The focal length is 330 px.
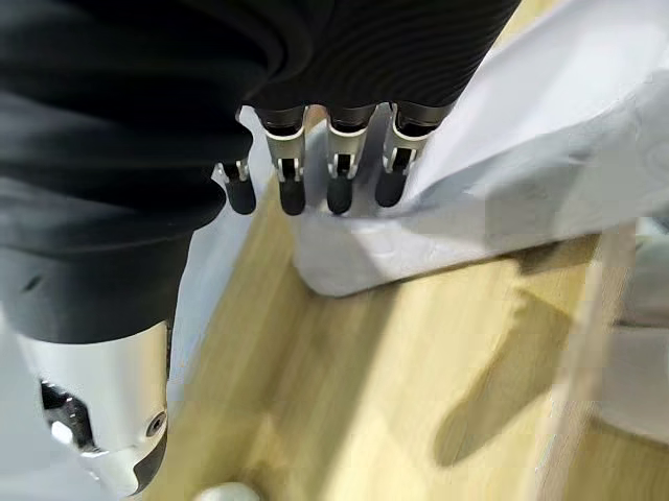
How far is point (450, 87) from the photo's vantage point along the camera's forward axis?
8.2cm

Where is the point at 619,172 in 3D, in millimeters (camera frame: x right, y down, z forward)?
(106, -33, 116)

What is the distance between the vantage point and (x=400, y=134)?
12.7 centimetres

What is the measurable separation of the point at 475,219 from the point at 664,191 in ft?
0.213

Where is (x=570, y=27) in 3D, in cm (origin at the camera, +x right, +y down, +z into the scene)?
(14.6, -13.8, 18.9)

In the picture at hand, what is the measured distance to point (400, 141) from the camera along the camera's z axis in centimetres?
13.1

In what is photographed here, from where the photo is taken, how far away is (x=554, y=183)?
13.1cm

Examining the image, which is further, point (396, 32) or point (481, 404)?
point (481, 404)

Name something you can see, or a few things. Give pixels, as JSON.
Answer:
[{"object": "slipper", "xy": [491, 177]}]

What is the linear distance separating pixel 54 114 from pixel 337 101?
0.059 m

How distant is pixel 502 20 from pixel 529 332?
0.144m

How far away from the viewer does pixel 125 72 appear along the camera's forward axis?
0.144 feet

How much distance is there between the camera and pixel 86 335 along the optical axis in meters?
0.063

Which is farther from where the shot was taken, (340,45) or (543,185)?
(543,185)

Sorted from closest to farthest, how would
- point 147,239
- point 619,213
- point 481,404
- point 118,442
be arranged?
point 147,239 → point 118,442 → point 619,213 → point 481,404

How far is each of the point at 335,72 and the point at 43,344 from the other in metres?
0.080

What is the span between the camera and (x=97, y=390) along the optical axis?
7.0cm

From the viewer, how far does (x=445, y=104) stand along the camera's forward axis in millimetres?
92
